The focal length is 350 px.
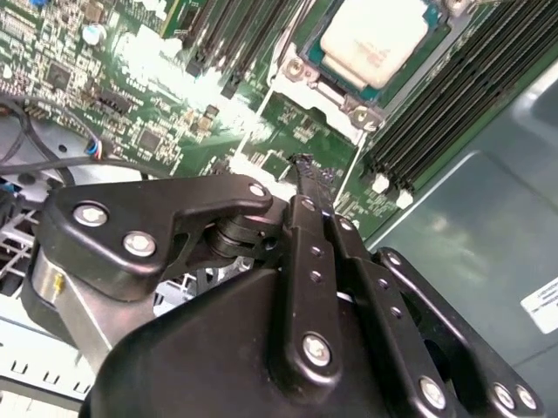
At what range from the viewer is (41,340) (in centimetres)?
19.4

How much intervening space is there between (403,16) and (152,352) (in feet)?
0.60

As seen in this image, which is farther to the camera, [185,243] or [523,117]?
[523,117]

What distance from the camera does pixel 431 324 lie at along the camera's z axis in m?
0.10

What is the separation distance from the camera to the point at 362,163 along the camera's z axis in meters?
0.22

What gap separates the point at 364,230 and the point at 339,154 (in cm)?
6.4

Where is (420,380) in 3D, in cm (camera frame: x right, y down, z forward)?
(2.8, 3.3, 6.6)

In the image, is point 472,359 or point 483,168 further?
point 483,168

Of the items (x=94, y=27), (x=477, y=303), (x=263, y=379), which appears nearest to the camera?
(x=263, y=379)

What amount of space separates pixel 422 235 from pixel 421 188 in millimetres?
35

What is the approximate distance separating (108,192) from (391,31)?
158 millimetres

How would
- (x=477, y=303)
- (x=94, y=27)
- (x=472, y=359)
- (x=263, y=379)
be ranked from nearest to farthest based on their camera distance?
(x=263, y=379), (x=472, y=359), (x=477, y=303), (x=94, y=27)

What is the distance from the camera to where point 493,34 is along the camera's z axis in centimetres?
17.7

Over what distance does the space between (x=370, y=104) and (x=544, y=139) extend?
3.44 inches

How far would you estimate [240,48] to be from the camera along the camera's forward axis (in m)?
0.18

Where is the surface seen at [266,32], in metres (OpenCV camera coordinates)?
(-0.006, -0.090, 0.177)

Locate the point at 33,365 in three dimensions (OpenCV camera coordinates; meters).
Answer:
(-0.147, 0.096, 0.206)

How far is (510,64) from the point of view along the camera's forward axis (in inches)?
7.27

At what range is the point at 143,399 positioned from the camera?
4.8 centimetres

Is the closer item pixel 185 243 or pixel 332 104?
pixel 185 243

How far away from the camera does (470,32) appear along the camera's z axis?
0.18 m

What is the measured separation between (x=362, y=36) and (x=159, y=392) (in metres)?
0.18

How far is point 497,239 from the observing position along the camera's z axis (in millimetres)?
164
